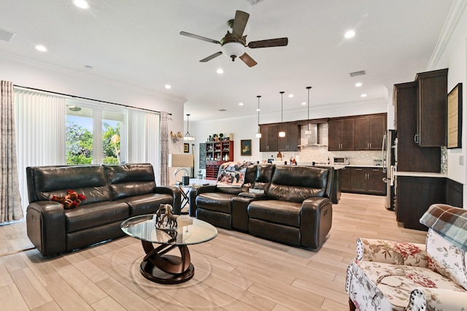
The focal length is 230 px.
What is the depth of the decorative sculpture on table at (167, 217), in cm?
239.5
